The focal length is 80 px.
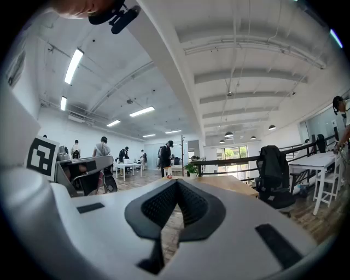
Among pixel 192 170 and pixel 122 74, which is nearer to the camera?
pixel 192 170

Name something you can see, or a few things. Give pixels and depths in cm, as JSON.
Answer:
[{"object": "table", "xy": [229, 184], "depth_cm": 86.8}]

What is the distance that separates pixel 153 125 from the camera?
676.6 cm

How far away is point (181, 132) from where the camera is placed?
7175mm

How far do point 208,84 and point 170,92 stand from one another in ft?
5.49

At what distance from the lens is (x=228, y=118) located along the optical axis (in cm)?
534.8

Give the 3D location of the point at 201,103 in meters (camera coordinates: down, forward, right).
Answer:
(-1.818, 3.975, 1.284)

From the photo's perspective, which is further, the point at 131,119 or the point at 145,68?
the point at 131,119

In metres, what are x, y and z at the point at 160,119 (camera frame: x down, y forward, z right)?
(-1.410, 5.851, -1.212)

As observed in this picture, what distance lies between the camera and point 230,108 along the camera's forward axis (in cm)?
458.1

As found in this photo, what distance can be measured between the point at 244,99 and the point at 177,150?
5.97m

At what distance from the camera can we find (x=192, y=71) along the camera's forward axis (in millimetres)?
2308

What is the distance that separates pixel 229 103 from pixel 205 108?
4.556ft

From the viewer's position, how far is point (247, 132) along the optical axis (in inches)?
255.72

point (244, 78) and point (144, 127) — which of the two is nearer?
point (244, 78)

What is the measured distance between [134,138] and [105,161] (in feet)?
24.82

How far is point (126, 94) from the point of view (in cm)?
300.2

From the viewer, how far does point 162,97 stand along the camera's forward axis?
360.6cm
